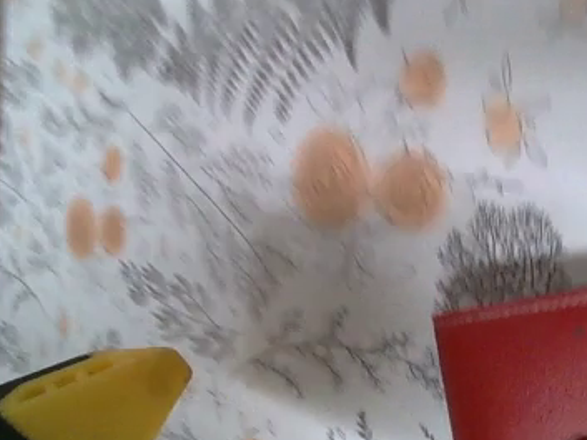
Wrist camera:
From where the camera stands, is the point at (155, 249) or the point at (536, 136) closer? the point at (536, 136)
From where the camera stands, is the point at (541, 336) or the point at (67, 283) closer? the point at (541, 336)
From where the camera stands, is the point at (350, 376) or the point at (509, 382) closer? the point at (509, 382)
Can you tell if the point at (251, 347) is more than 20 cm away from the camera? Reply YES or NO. YES
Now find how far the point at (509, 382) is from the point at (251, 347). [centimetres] 14.1 cm
